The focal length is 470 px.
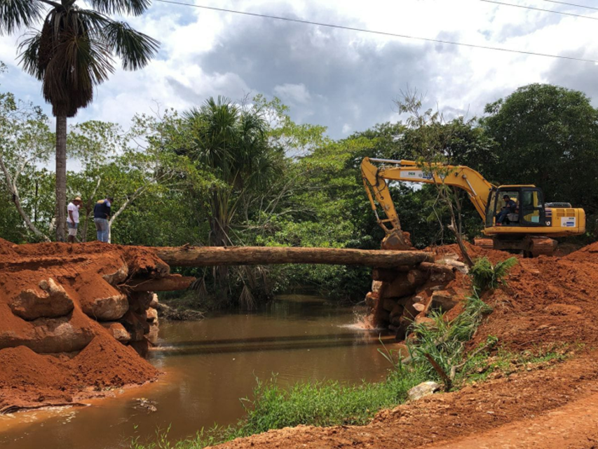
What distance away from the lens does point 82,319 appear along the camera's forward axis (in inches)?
296

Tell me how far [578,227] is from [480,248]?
3439 millimetres

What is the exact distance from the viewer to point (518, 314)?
8402mm

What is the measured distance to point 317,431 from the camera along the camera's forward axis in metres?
4.00

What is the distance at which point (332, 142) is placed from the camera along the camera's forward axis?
20.4m

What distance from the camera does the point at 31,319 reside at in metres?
7.20

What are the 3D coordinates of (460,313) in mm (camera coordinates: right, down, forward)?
(3025, 1677, 8846)

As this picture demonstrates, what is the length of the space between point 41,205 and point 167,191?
3984 mm

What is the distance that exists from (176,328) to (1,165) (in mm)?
6813

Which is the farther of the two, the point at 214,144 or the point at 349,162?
the point at 349,162

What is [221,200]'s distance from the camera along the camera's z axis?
17326 mm

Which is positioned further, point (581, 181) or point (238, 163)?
point (581, 181)

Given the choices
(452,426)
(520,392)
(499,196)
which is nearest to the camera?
(452,426)

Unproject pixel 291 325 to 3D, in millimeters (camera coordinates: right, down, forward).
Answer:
(-233, 3020, 14148)

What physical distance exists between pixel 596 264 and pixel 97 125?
14761mm

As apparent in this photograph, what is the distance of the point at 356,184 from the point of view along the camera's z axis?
20111 mm

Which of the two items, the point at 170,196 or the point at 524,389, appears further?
the point at 170,196

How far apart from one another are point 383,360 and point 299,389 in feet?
10.5

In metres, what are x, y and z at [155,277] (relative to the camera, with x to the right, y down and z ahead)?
(-2.87, 1.06, 9.47)

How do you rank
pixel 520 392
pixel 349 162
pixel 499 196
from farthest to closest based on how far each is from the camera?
1. pixel 349 162
2. pixel 499 196
3. pixel 520 392

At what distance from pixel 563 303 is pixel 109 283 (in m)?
8.44

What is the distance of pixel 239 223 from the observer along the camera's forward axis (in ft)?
62.1

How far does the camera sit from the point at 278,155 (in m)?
18.5
